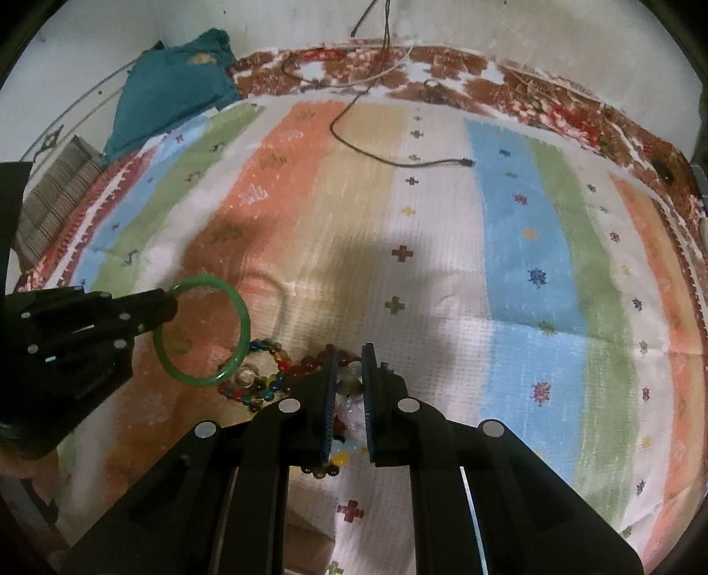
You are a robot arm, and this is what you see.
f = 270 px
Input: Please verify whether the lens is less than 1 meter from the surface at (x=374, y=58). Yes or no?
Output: yes
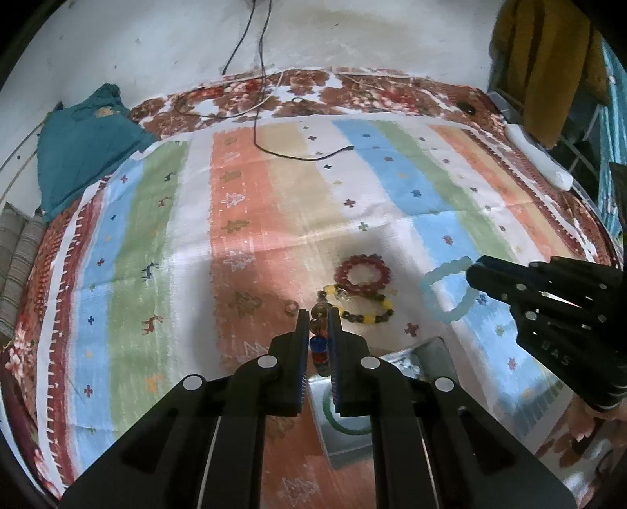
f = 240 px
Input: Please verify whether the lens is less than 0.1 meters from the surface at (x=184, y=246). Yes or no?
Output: no
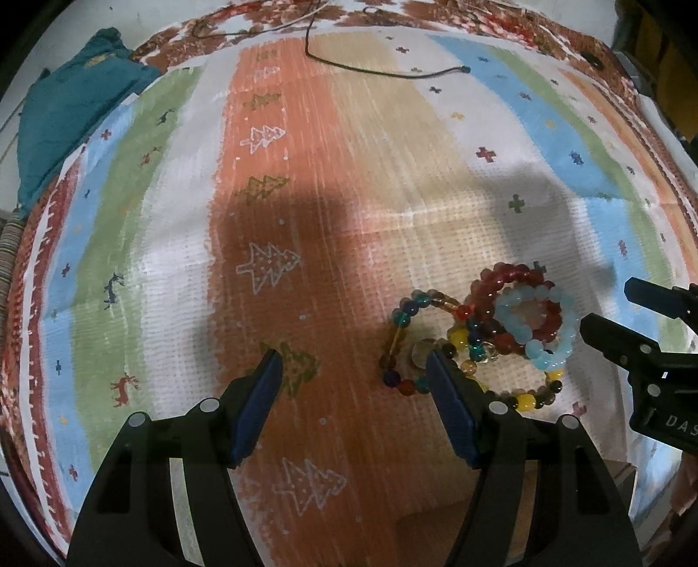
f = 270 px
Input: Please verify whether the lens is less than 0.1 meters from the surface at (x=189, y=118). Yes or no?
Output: no
